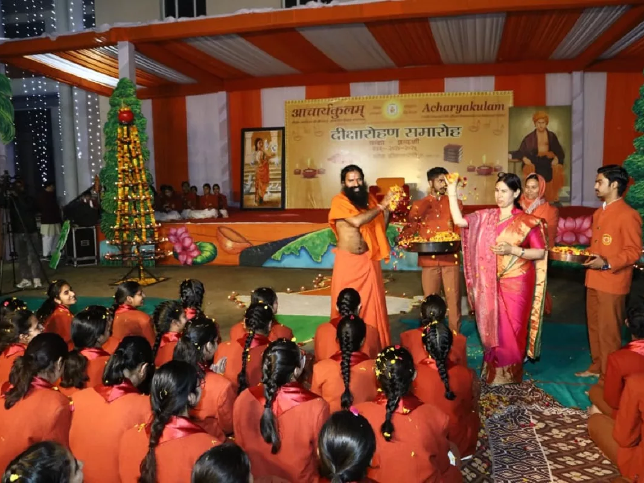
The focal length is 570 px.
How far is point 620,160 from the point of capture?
11278 millimetres

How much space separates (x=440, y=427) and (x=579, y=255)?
2512 mm

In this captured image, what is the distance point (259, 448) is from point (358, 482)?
0.75 meters

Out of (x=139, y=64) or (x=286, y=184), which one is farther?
(x=286, y=184)

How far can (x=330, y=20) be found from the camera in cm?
777

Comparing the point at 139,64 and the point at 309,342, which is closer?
the point at 309,342

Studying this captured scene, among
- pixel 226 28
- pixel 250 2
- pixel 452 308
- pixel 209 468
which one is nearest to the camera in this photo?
pixel 209 468

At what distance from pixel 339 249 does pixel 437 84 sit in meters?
8.30

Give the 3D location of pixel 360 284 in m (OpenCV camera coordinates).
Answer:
(0.31, 0.34, 4.51)

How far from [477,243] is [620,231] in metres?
1.04

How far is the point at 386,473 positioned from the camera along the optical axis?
207 centimetres

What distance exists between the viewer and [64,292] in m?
4.20

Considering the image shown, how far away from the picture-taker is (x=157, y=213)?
34.7ft

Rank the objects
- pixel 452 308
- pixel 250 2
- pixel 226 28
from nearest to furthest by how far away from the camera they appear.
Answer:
pixel 452 308 → pixel 226 28 → pixel 250 2

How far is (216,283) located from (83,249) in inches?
131

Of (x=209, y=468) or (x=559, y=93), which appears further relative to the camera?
(x=559, y=93)

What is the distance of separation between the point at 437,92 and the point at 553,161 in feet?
8.90

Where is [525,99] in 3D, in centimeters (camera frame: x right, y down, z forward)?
(410, -286, 1143)

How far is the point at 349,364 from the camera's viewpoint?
9.05ft

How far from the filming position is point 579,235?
8795mm

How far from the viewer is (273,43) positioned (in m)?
9.58

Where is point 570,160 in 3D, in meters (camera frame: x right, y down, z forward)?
(4.93, -1.61, 11.26)

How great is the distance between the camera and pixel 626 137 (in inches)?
441
